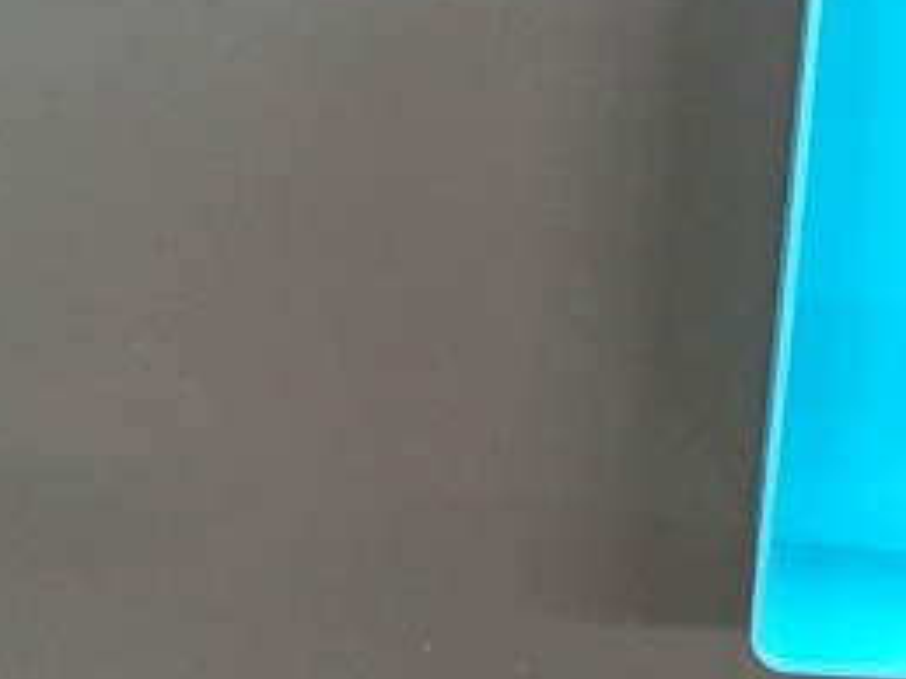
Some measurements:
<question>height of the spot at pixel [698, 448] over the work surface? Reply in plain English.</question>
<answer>It's 0.0 centimetres up.</answer>
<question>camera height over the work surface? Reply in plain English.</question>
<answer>It's 55.4 centimetres up.</answer>
